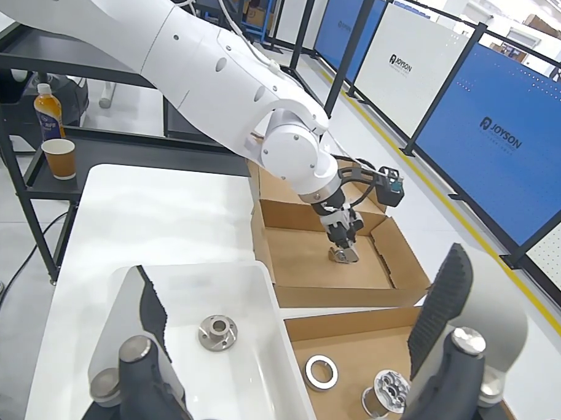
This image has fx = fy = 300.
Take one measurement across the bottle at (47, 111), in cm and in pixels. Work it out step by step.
Actual span ≈ 12.1 cm
Edges: (44, 83), (51, 138)
Apparent span = √((51 − 44)² + (138 − 83)²) = 55 px
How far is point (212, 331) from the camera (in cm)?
40.0
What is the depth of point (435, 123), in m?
1.58
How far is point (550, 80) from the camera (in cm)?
113.0
